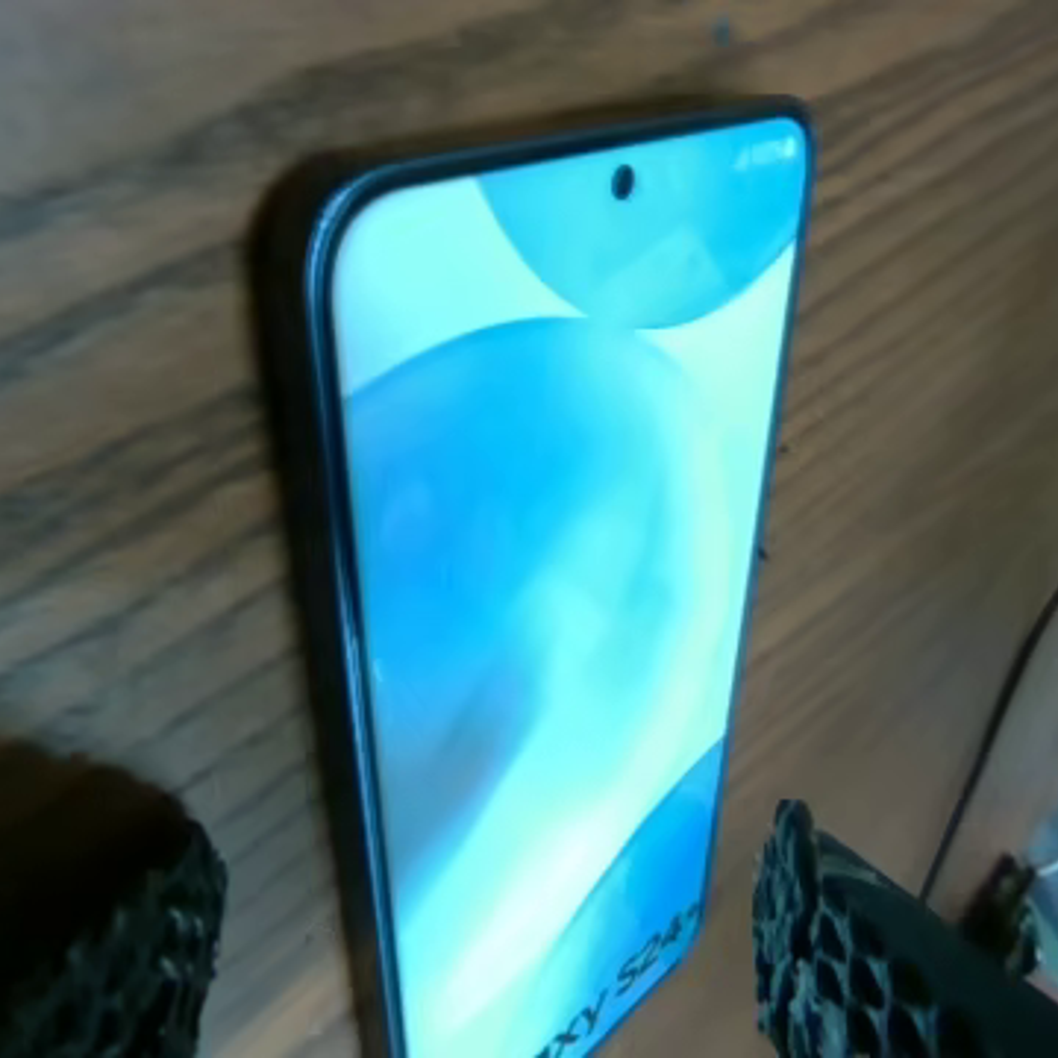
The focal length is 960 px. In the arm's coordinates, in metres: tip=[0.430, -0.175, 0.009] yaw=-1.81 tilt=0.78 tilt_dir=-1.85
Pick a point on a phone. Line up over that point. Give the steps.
Phone: pixel (530, 289)
Where the gripper would land: (392, 793)
Offset right in the picture ≈ 0.019 m
Offset up in the picture ≈ 0.052 m
Picture right, in the arm's axes = (cos(yaw), sin(yaw)) = (cos(-1.81), sin(-1.81)) = (-0.237, -0.972)
Picture up, in the arm's axes = (-sin(yaw), cos(yaw)) = (0.972, -0.237)
Move = offset right × picture right + offset up × picture up = 0.019 × (-0.237, -0.972) + 0.052 × (0.972, -0.237) = (0.046, -0.031) m
New position = tip + move = (0.430, -0.175) + (0.046, -0.031) = (0.476, -0.206) m
Distance to move = √(0.046² + (-0.031)²) = 0.055 m
Already lined up (within 0.02 m)? 0.055 ≥ 0.02, so no
